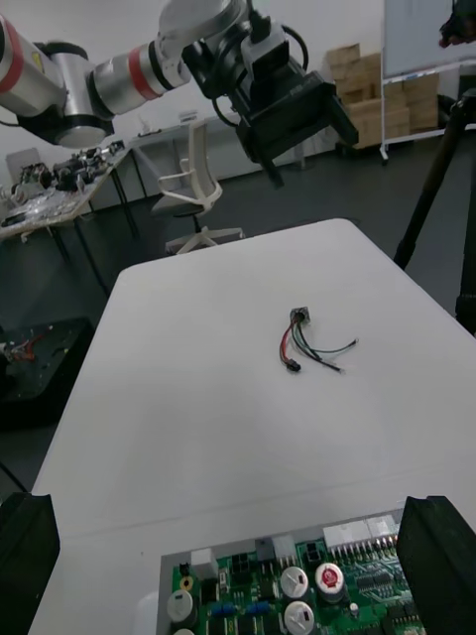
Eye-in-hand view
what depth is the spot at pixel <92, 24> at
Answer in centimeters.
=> Around 413.1 centimeters
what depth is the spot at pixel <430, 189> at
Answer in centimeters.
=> Around 109.3 centimeters
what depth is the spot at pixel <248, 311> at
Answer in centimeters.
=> Around 86.6 centimeters
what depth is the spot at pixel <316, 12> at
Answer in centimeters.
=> Around 414.2 centimeters
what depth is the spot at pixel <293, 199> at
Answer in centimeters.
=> Around 388.2 centimeters
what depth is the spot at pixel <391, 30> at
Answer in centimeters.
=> Around 383.0 centimeters
